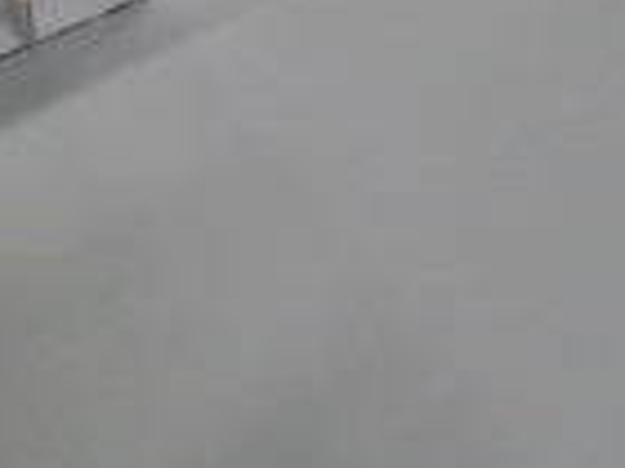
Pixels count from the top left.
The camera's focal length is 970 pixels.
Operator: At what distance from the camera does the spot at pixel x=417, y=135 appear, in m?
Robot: 0.273
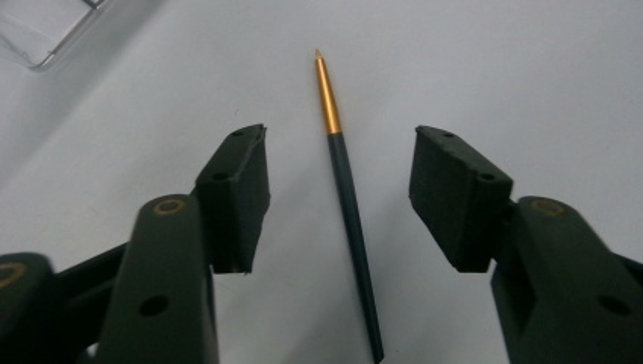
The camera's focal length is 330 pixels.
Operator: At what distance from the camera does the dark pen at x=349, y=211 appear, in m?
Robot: 0.153
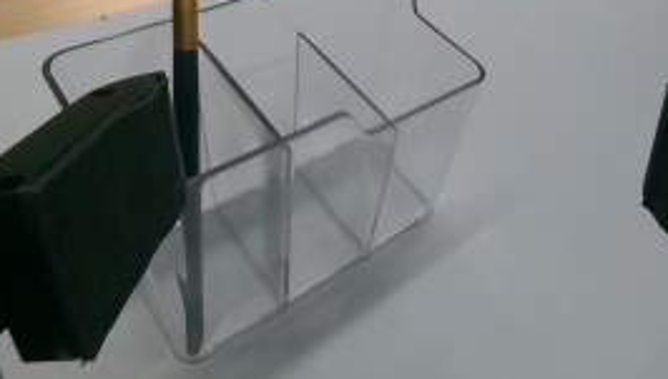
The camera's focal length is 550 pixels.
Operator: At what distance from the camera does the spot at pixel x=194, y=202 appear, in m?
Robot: 0.136
